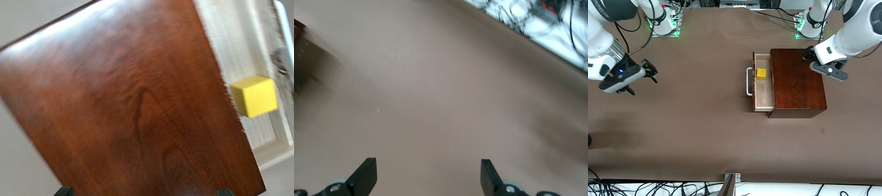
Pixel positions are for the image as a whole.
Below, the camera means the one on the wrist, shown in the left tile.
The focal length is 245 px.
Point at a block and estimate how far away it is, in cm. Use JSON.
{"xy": [253, 96], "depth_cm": 40.2}
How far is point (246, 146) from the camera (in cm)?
34.8
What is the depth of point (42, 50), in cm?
27.4
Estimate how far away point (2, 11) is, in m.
0.45
